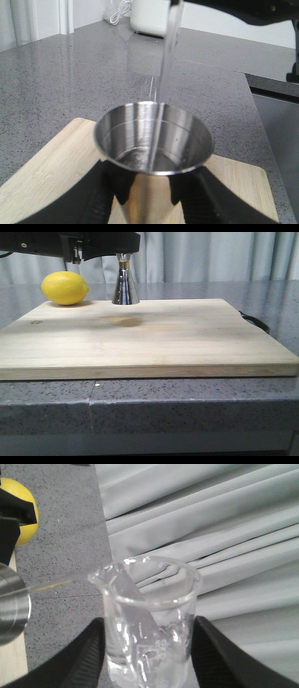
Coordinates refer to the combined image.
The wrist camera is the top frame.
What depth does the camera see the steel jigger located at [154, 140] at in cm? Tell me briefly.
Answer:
About 11.7 cm.
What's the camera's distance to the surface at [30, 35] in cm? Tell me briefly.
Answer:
Estimated at 68.5 cm.
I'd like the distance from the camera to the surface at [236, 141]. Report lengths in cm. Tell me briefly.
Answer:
It's 39.4 cm away.
